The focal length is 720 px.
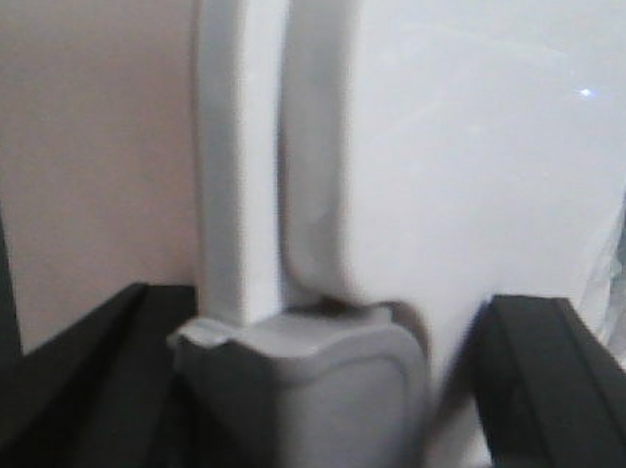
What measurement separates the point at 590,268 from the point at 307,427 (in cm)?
9.1

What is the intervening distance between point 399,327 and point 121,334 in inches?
1.43

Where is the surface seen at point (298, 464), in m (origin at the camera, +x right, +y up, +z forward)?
(-0.002, -0.027, 0.089)

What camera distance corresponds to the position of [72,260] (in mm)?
122

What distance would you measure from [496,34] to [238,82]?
0.127ft

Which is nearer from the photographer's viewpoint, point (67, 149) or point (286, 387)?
point (286, 387)

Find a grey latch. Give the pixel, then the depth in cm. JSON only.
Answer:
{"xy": [302, 427], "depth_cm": 8.7}

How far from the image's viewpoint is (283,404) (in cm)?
8.5

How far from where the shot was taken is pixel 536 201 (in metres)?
0.121

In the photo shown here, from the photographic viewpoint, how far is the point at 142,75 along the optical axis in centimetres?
9.0

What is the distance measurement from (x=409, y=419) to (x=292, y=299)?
0.026m

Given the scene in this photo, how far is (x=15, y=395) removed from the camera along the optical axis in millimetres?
81

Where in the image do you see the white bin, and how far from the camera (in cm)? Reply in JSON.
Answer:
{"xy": [470, 86], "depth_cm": 9.8}

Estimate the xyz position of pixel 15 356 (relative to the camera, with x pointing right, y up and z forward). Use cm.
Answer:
(-12.7, -5.2, 31.8)

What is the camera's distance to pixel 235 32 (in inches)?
3.11

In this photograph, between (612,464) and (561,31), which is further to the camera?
(561,31)

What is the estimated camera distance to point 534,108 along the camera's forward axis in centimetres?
11.1

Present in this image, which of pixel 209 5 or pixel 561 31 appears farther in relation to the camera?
pixel 561 31

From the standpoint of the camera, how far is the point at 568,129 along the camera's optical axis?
0.121 m
